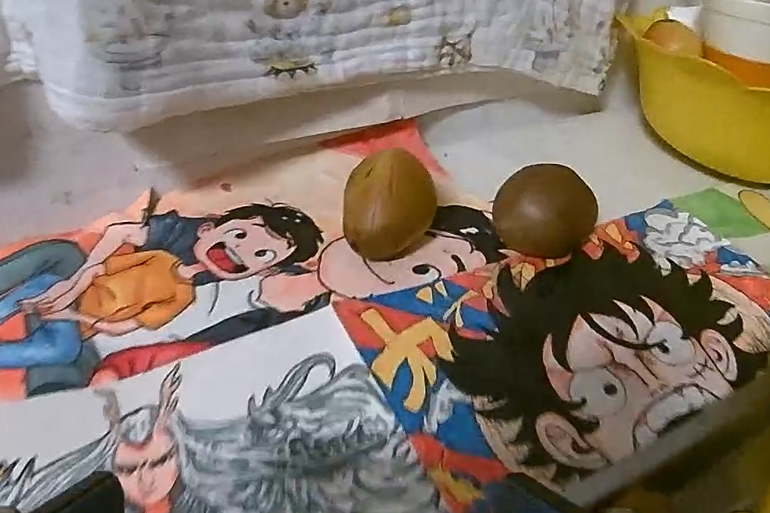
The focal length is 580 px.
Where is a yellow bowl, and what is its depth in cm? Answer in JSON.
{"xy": [750, 133], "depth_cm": 31.0}
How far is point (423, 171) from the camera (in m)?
0.32
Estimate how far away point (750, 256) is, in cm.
29.3
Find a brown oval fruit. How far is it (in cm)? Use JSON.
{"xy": [388, 197], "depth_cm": 30.8}
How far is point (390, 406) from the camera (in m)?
0.25
